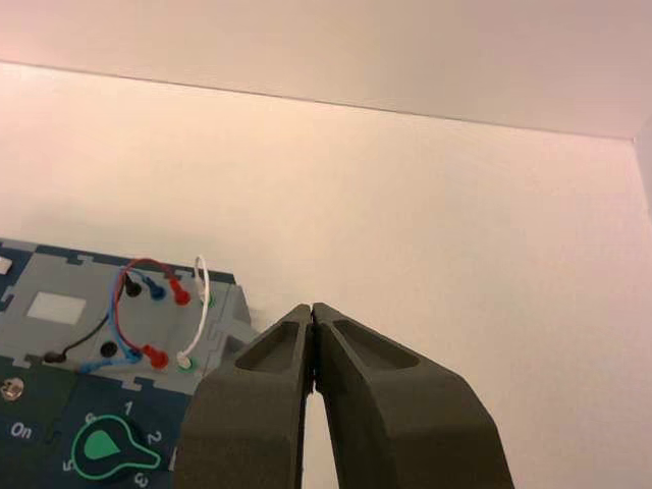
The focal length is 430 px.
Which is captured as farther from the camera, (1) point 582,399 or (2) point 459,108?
(2) point 459,108

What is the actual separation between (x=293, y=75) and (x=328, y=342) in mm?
569

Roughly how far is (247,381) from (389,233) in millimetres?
438

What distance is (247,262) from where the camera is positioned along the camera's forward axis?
484mm

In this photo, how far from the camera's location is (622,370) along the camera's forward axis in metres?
0.43

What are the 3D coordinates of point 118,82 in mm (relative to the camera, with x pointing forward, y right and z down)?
(658, -330, -259)

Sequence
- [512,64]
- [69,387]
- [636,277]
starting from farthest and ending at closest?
[512,64] → [636,277] → [69,387]

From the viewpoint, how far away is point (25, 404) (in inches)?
12.24

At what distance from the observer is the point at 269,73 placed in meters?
0.62

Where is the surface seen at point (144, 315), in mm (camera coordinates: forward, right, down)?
(355, -155, 60)

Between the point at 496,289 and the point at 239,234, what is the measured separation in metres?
0.29

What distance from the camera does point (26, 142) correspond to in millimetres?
584

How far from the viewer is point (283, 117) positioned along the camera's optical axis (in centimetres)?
61.6

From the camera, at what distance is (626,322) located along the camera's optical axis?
459 mm

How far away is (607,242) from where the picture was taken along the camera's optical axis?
1.678ft

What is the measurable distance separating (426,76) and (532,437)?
43.3 centimetres

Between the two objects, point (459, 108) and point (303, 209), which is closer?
point (303, 209)

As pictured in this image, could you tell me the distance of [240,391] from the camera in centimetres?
7.8

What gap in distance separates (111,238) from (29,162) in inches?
7.90

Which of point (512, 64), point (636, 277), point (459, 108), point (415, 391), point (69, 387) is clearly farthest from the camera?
point (459, 108)

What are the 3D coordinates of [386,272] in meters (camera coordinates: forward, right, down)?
(0.481, 0.064, 0.031)

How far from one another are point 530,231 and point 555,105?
18.6 centimetres

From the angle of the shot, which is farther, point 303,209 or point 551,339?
point 303,209
